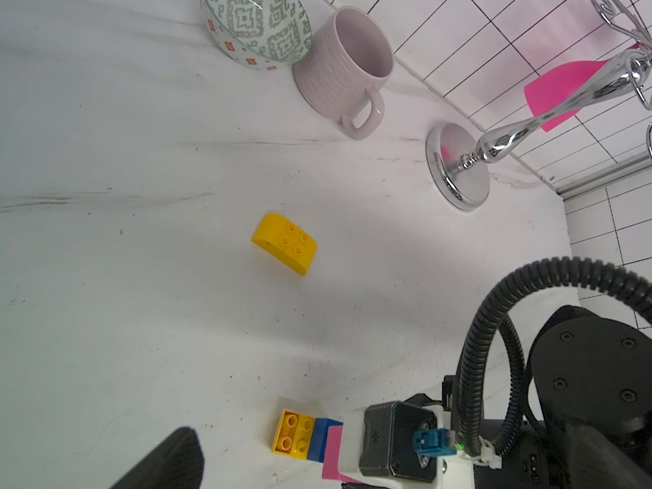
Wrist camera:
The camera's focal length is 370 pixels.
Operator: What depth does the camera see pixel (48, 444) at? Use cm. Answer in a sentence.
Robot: The camera sees pixel (48, 444) at a depth of 26.3cm.
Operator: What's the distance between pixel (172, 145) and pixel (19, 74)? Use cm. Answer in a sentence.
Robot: Measured point to point, pixel (172, 145) and pixel (19, 74) are 10.5cm apart.
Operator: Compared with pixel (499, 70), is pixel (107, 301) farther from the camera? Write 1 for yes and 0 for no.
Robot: 0
